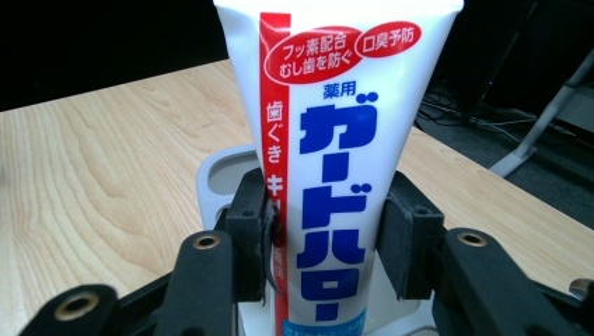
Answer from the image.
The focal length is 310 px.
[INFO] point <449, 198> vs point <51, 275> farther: point <449, 198>
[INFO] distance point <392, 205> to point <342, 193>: 0.014 metres
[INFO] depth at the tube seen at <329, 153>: 0.074 metres
